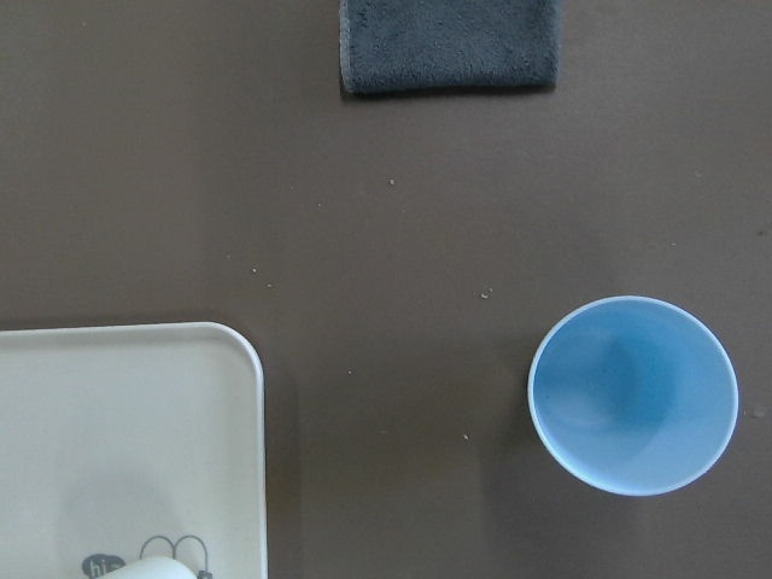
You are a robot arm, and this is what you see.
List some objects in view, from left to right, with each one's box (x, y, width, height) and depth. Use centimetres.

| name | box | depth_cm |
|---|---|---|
| white tray | [0, 323, 267, 256] | 33.2 |
| dark gray cloth | [340, 0, 218, 93] | 31.7 |
| blue plastic cup | [528, 297, 210, 199] | 28.6 |

